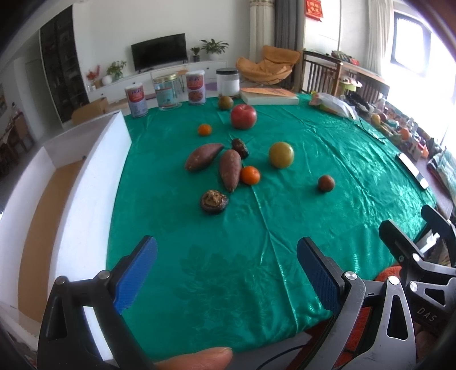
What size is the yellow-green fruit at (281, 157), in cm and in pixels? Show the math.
Physical size ~ 5.0 cm
Edge pixels: (281, 141), (281, 168)
Size in the image = 168 - 141 = 27 px
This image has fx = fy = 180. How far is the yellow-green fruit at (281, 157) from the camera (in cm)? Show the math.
Distance from the camera = focal length * physical size / size in the image = 180 * 5.0 / 27 = 33.3 cm
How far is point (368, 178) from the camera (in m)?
0.304
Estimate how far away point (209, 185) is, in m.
0.306
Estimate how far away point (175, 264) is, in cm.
20.6
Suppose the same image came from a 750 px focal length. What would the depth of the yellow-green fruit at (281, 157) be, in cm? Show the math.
Distance from the camera = focal length * physical size / size in the image = 750 * 5.0 / 27 = 138.9 cm
